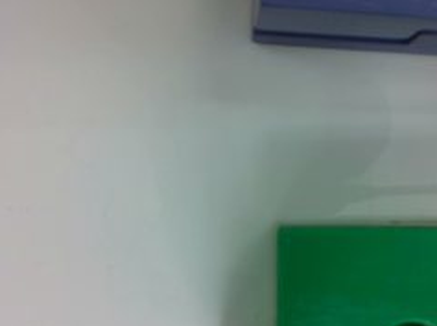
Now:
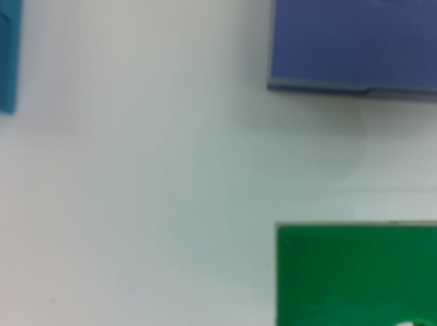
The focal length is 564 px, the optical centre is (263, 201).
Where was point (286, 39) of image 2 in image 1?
out of view
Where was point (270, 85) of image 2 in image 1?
[257, 31]
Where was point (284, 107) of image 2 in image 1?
[280, 68]
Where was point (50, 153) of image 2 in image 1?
out of view
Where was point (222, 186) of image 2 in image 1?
[184, 191]
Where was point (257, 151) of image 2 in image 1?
[238, 136]
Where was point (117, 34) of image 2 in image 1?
out of view
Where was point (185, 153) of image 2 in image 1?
[126, 140]
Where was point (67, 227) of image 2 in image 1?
out of view
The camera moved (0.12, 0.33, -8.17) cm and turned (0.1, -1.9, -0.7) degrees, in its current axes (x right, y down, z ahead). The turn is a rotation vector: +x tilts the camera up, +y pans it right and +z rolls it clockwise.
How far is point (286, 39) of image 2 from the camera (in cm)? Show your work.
Same point in image 1: out of view, so can't triangulate
Depth ≈ 20.4 cm
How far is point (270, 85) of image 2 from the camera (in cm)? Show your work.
Same point in image 1: (257, 31)
Lens distortion: small
Corrected for the turn = (257, 31) rotated by (-0.1, 1.9, 0.7) degrees = (278, 32)
Shift in y = 32 − 85 = -53 px
Pixels from centre = 32 − 201 = -169 px
Depth = (focal length × move down − pixels from centre × move ahead) ÷ shift = (564 × 0.33 − (-169) × (-8.17)) ÷ (-53) = (186.12 − 1380.73) ÷ (-53) = -1194.61 ÷ (-53) = 22.5 cm
